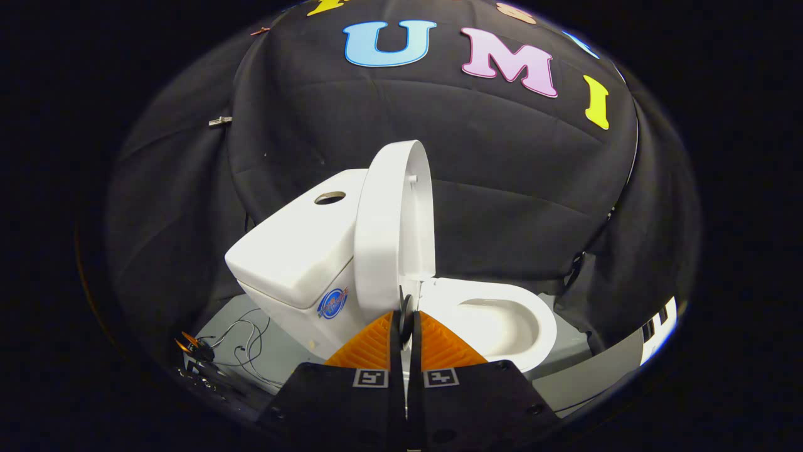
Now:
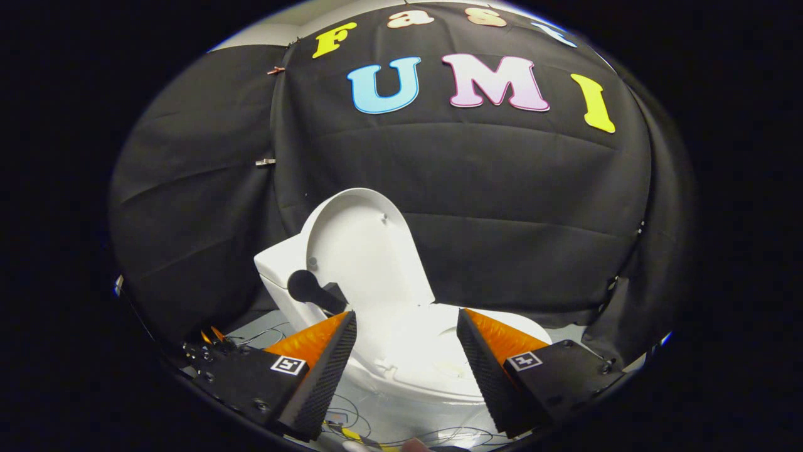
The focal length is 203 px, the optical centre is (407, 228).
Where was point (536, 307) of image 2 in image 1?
[509, 275]
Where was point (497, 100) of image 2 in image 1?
[510, 77]
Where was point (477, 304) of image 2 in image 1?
[457, 272]
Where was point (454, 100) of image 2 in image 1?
[466, 68]
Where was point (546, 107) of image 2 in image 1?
[554, 94]
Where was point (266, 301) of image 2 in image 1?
[228, 286]
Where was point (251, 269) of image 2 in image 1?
[207, 252]
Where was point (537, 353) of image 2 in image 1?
on the gripper
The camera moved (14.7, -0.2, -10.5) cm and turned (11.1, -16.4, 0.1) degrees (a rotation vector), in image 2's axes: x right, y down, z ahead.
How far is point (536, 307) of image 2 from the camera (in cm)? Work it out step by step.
In image 1: (509, 275)
Lens distortion: too large to triangulate
Estimated depth: about 80.5 cm
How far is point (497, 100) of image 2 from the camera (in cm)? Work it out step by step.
In image 1: (510, 77)
Lens distortion: too large to triangulate
Estimated depth: about 48.1 cm
